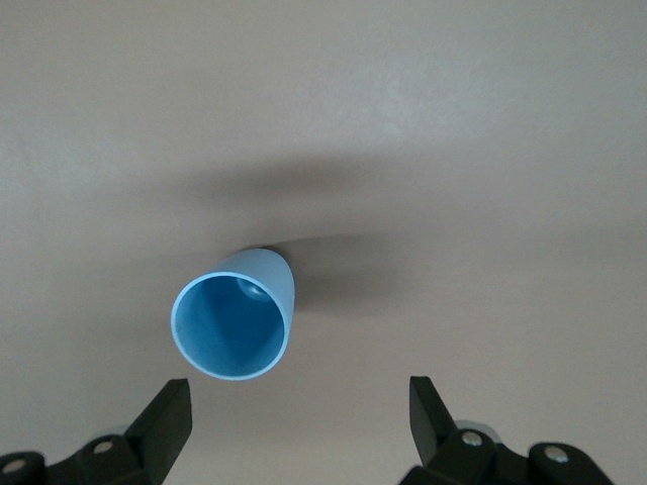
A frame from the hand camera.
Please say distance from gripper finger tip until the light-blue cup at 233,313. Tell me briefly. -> My estimate: 185mm.
